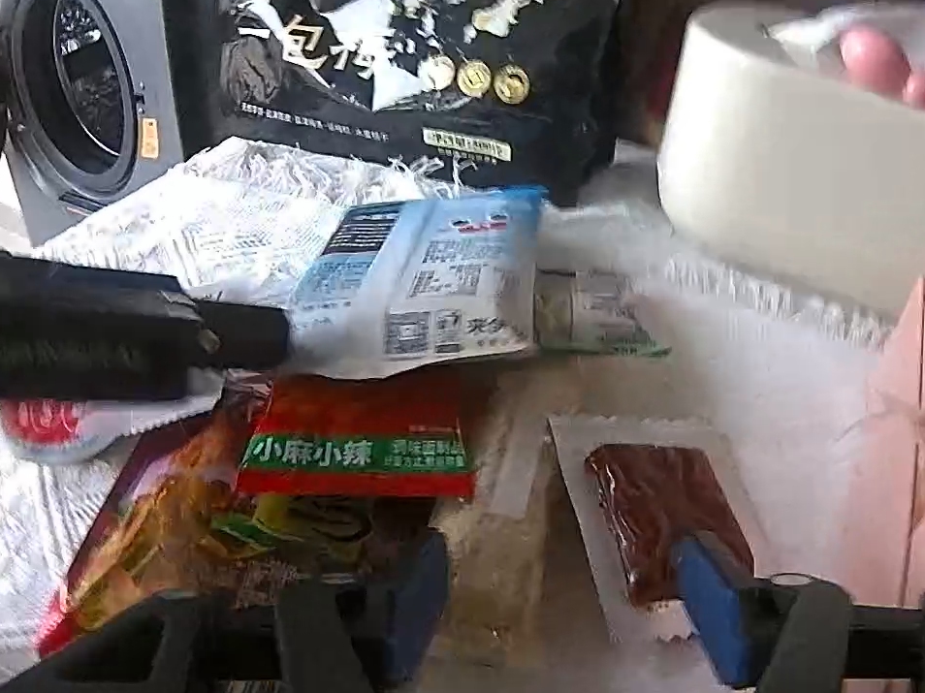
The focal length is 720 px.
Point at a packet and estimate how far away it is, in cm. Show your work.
Location: (409, 282)
Endpoints: (294, 299), (535, 274)
Span in the image = sqrt((535 - 294)**2 + (299 - 274)**2) = 242 px
Actual span ~ 7.8 cm
Depth = focal length * actual span / span in the image = 720 * 7.8 / 242 = 23.2 cm
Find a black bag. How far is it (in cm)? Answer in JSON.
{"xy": [398, 11], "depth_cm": 31.5}
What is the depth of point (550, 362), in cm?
22.5
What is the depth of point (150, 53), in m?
0.708
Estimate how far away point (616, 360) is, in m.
0.255
